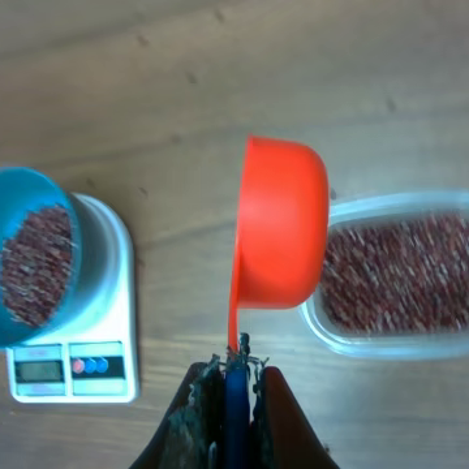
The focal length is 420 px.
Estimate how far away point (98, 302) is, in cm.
42.6
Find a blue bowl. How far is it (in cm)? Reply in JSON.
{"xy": [13, 190], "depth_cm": 42.6}
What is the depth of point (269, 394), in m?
0.077
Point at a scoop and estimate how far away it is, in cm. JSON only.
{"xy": [283, 201], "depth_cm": 13.2}
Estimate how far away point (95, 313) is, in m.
0.431
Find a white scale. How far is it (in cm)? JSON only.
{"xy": [72, 366], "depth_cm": 44.1}
